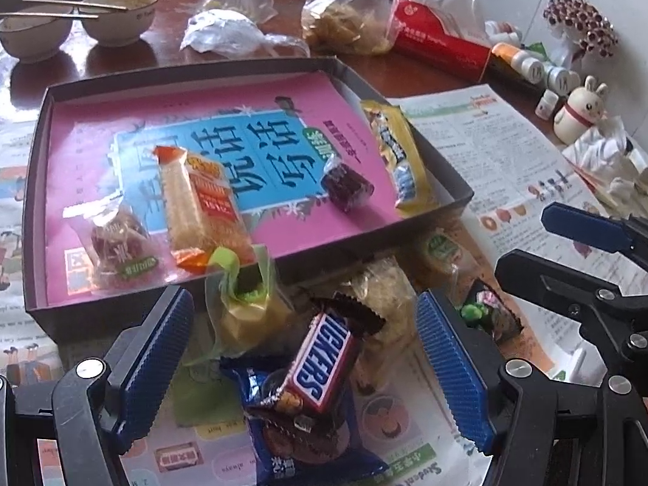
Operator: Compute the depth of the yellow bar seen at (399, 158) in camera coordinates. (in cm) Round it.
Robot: 28
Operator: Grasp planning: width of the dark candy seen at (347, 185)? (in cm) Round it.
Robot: 3
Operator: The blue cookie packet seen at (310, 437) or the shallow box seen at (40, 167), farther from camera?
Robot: shallow box
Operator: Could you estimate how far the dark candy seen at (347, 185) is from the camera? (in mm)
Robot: 257
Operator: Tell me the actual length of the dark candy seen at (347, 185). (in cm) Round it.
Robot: 4
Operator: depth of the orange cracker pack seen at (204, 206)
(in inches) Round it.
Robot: 8
